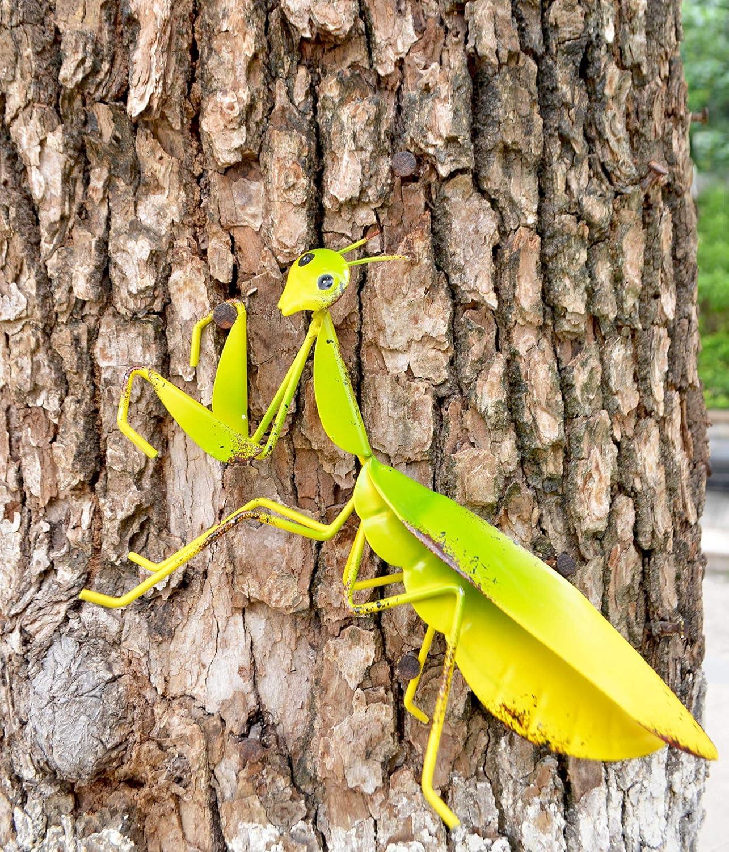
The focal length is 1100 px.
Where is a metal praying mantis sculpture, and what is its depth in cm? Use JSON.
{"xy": [438, 563], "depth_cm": 51.0}
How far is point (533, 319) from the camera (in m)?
0.542
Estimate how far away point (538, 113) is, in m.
0.539
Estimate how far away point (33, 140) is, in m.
0.538
